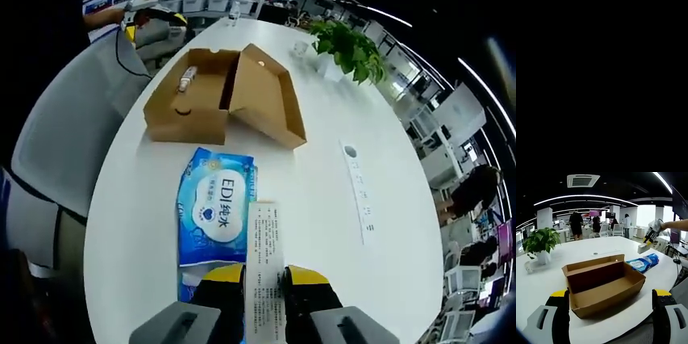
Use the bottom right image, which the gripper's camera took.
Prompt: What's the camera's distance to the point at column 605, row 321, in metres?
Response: approx. 0.195 m

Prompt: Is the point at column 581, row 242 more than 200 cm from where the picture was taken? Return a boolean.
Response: false

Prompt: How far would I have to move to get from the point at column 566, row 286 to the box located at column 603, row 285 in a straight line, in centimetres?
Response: approx. 19.6 cm

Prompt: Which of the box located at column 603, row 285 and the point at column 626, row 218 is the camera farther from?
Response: the point at column 626, row 218

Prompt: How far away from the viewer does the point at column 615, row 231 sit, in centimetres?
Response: approx. 308.2 cm

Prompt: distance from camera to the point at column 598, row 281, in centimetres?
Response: approx. 35.9 cm

